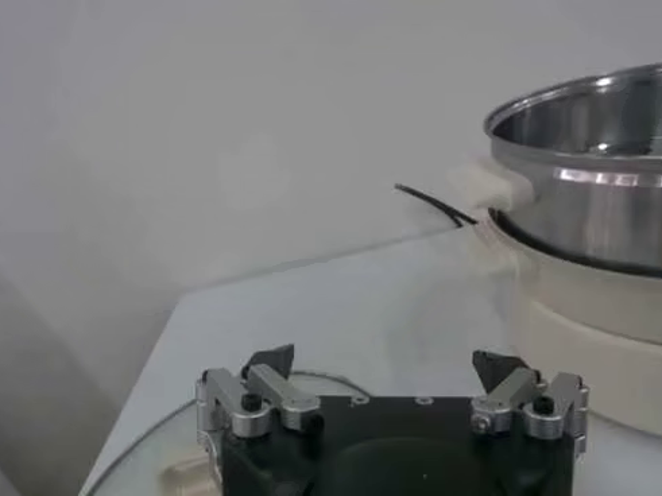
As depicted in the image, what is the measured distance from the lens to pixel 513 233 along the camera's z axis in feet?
1.128

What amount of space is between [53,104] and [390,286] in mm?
497

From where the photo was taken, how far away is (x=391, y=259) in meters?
0.654

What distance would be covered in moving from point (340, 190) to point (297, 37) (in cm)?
21.4

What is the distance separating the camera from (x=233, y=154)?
0.633 metres

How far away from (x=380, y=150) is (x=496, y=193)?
0.350 metres

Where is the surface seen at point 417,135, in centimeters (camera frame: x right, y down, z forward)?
(12.6, -16.3, 63.6)

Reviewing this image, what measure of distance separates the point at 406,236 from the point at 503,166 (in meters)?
0.374

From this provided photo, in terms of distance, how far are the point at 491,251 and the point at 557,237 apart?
5.9 centimetres

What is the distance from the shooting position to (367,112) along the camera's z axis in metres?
0.619

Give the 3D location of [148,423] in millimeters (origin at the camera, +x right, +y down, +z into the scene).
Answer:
(-185, 180, 464)

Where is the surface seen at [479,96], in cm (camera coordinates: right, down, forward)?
(21.1, -21.5, 61.7)

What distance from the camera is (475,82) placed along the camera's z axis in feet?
1.999

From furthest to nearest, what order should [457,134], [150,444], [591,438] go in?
[457,134], [150,444], [591,438]

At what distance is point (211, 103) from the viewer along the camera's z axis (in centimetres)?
60.3

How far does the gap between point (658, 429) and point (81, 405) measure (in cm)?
84.1

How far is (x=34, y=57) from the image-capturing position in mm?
571

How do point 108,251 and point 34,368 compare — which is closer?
point 108,251

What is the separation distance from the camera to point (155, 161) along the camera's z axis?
0.631m

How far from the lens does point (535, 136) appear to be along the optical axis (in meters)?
0.422

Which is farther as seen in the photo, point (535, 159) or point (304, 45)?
point (304, 45)

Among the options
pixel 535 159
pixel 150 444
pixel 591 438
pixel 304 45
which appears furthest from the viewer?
pixel 304 45

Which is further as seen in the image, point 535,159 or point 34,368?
point 34,368
